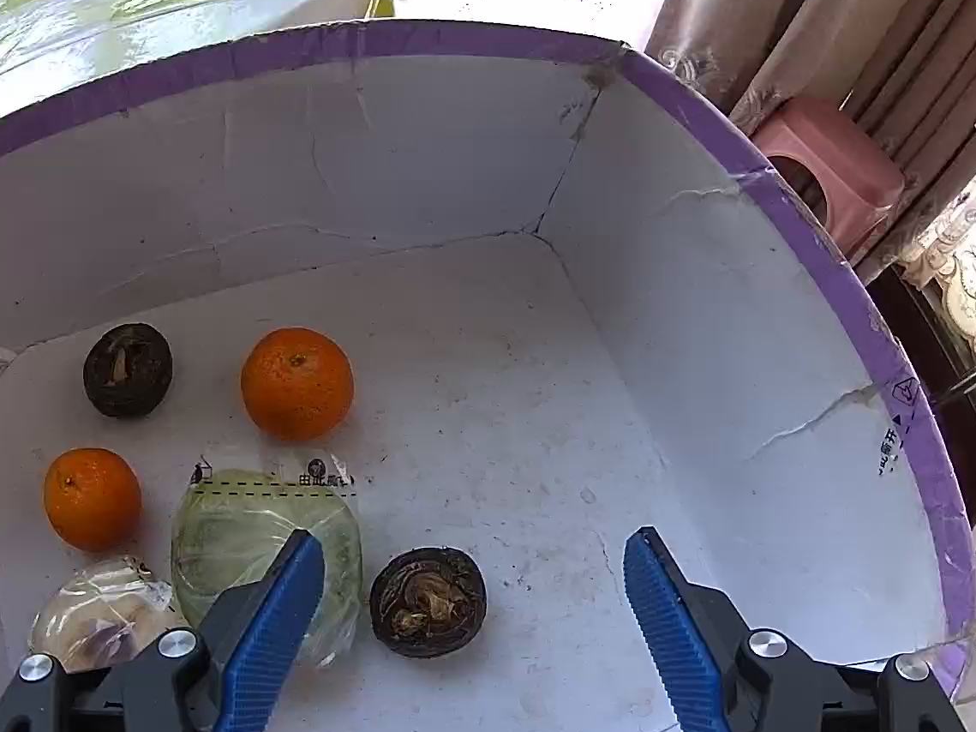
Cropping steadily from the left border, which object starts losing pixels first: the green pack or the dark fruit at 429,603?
the green pack
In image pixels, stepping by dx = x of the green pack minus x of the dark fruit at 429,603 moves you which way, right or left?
left
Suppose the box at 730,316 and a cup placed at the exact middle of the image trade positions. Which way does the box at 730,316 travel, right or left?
left
